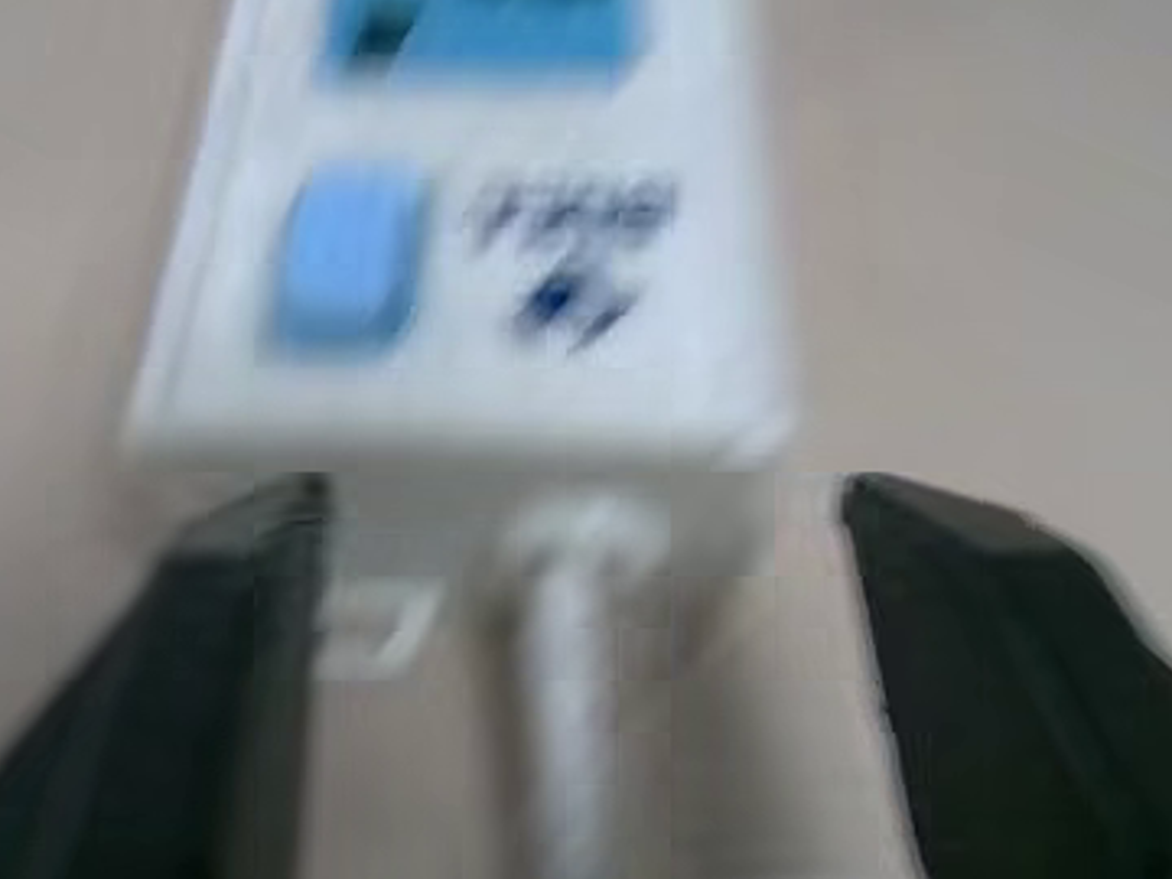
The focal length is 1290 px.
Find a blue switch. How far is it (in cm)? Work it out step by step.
Location: (356, 223)
Edges: (282, 251), (417, 266)
Apparent span = √((417 - 282)² + (266 - 251)²) = 136 px
True span ≈ 1.4 cm
Distance from the camera = focal length · true span / apparent span = 1290 · 1.4 / 136 = 13.3 cm
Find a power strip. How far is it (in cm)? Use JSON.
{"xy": [473, 288], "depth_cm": 13.3}
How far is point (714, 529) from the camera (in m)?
0.132
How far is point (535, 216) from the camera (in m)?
0.138
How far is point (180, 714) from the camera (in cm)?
6.9
